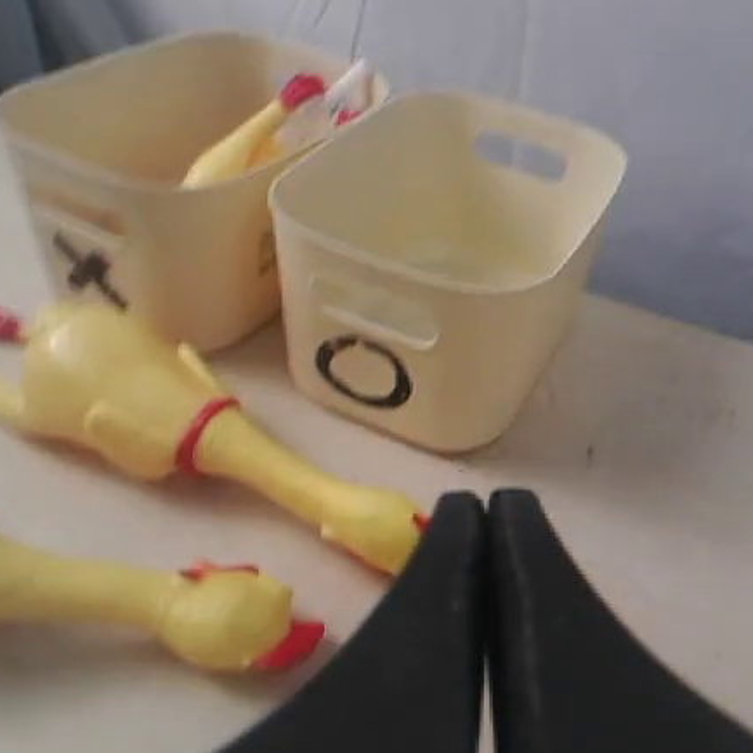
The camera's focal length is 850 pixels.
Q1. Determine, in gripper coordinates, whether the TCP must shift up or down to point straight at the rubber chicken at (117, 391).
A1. down

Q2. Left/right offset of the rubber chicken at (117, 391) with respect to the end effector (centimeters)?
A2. left by 19.5

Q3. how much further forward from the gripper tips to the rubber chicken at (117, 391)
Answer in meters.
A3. 0.321

